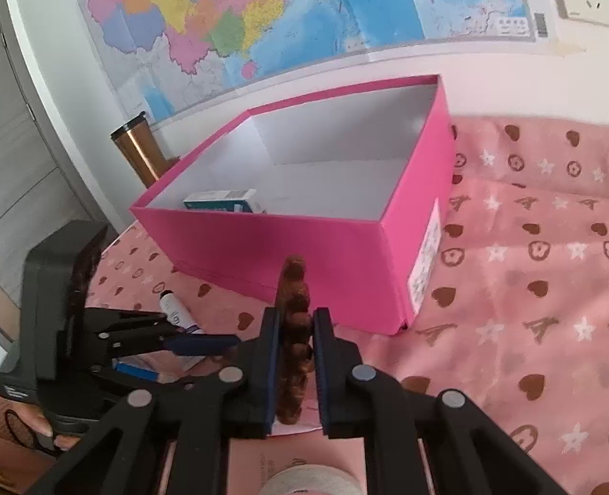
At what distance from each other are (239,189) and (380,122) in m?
0.222

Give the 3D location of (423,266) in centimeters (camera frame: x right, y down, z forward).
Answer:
(8.0, 1.3, 18.8)

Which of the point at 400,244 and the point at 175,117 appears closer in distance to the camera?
the point at 400,244

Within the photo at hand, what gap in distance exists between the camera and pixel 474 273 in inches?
7.93

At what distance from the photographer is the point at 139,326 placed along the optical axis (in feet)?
0.671

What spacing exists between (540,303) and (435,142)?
14.4cm

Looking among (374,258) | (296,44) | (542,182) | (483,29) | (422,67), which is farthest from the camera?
(296,44)

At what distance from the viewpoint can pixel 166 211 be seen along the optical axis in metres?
0.232

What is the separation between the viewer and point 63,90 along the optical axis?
2.620ft

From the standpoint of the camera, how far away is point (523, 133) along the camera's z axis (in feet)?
0.791

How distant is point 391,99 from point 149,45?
51.3 cm

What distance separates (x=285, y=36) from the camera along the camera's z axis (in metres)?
0.333

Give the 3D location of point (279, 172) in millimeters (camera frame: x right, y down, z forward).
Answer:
(-38, -116, 447)

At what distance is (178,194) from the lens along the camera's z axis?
342 millimetres

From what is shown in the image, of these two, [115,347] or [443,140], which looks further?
[443,140]

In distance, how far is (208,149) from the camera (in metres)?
0.371

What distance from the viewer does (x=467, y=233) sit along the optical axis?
23.7 centimetres

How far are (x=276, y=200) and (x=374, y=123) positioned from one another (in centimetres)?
16.2

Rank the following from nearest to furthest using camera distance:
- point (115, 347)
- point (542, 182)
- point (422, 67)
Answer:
point (115, 347)
point (542, 182)
point (422, 67)

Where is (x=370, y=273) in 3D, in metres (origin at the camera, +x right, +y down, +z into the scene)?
(0.034, 0.014, 0.152)

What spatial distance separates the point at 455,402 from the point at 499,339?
12.8cm

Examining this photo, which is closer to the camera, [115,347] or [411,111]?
[115,347]
